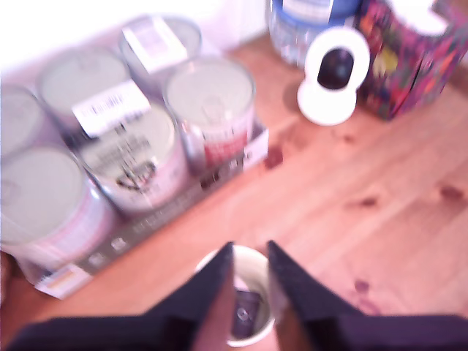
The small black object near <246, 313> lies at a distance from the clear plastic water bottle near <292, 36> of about thirty-nine centimetres.
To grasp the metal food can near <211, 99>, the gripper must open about nine centimetres.
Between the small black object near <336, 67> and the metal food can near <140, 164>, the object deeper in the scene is the small black object.
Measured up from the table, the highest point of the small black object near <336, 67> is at ten centimetres.
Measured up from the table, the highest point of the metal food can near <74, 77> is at twelve centimetres.
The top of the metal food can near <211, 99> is twelve centimetres above the table.
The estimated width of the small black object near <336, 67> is four centimetres.
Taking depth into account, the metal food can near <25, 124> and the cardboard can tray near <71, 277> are sixteen centimetres apart.
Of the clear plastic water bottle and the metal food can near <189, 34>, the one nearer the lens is the metal food can.
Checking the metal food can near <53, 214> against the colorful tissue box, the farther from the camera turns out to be the colorful tissue box.
